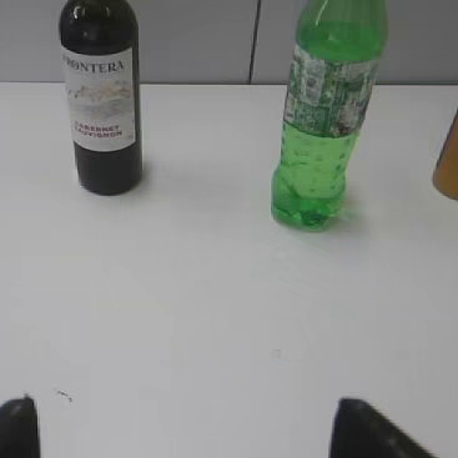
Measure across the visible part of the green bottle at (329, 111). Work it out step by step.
Actual size ~ 5.6 cm
Endpoints: (285, 105), (363, 117)
Size in pixels = sqrt((363 - 285)**2 + (117 - 105)**2) = 79 px
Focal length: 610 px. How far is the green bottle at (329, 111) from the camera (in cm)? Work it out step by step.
Distance = focal length * actual size / size in pixels = 610 * 5.6 / 79 = 43.2 cm
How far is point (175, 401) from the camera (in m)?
0.400
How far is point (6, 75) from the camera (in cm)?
67.8
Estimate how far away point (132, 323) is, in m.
0.445
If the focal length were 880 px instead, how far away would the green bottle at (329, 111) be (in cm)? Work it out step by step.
Distance = focal length * actual size / size in pixels = 880 * 5.6 / 79 = 62.4 cm
